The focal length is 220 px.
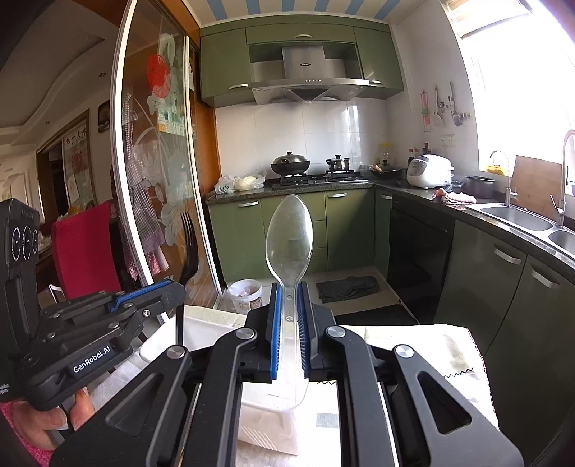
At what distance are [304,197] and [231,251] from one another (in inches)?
27.28

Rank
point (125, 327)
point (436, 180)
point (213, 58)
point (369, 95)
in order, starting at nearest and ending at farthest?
1. point (125, 327)
2. point (436, 180)
3. point (213, 58)
4. point (369, 95)

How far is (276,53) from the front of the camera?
1484 millimetres

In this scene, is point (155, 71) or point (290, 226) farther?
point (155, 71)

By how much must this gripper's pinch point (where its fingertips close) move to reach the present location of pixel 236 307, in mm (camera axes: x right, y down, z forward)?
(-344, 450, 1323)

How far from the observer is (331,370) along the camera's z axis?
0.217 feet

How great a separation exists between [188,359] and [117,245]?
54.26 inches

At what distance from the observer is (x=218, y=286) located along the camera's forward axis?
5.476 feet

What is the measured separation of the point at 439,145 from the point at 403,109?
1.804 feet

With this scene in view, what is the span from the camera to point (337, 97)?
1.72 m

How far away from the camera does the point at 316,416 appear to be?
204 millimetres

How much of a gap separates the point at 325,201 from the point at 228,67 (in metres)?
1.35

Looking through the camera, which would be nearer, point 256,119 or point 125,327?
point 125,327

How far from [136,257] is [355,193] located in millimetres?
1436

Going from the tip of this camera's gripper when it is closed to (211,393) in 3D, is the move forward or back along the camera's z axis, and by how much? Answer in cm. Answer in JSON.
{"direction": "back", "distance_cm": 7.8}

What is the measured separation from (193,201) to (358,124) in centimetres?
166.2

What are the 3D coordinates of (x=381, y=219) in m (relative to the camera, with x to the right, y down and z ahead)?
(0.699, -0.131, 1.507)

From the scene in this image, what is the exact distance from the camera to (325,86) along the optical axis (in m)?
1.43

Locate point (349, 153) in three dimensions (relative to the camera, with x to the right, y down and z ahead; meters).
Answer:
(0.616, -0.810, 1.979)

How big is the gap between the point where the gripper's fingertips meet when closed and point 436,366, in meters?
0.28

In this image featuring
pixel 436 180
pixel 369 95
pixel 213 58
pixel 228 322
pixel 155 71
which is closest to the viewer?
pixel 228 322

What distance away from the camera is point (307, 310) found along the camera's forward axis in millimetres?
94

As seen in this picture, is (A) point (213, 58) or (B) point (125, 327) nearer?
(B) point (125, 327)

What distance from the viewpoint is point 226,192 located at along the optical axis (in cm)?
172.7

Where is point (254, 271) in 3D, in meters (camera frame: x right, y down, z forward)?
(-0.255, 0.281, 1.783)

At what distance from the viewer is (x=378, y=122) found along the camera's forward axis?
1878 millimetres

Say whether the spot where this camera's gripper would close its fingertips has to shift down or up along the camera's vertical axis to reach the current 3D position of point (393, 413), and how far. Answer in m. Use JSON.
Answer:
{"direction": "down", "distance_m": 0.023}
